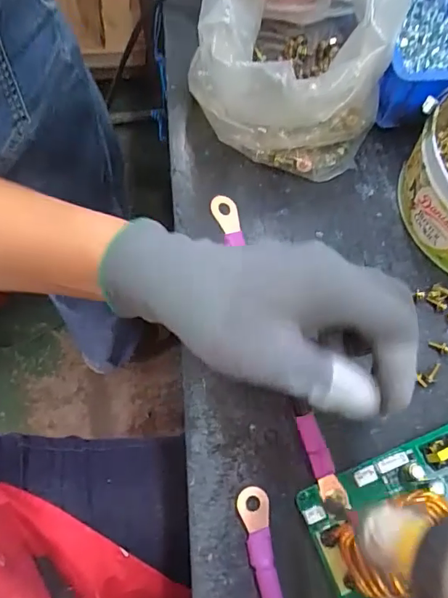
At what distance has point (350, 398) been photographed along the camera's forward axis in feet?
0.70

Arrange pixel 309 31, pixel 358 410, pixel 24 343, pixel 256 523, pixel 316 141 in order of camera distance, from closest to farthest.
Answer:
1. pixel 358 410
2. pixel 256 523
3. pixel 316 141
4. pixel 309 31
5. pixel 24 343

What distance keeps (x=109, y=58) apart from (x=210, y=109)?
1.06 metres

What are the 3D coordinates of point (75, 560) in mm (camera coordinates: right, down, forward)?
(-119, 208, 390)

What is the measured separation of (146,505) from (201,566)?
6.41 inches

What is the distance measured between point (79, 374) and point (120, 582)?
2.393 ft

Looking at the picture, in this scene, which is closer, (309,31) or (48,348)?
(309,31)

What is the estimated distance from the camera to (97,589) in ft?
1.29

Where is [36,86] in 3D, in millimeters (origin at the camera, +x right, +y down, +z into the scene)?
(-156, -176, 401)

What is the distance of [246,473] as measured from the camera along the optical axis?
0.950 ft

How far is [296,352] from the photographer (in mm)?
203

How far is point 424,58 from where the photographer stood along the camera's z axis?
41.1 cm

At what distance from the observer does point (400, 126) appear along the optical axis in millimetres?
387

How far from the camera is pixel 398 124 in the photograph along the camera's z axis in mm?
387

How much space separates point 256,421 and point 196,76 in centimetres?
24.7

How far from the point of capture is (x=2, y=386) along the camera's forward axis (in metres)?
1.06

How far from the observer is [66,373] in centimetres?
108.7

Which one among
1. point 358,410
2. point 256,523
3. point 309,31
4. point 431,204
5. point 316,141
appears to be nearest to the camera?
point 358,410

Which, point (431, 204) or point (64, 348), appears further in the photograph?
point (64, 348)

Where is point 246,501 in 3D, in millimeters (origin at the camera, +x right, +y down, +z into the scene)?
(13, 115, 278)

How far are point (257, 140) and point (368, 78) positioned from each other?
0.278ft

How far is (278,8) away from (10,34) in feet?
0.65

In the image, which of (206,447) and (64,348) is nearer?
(206,447)
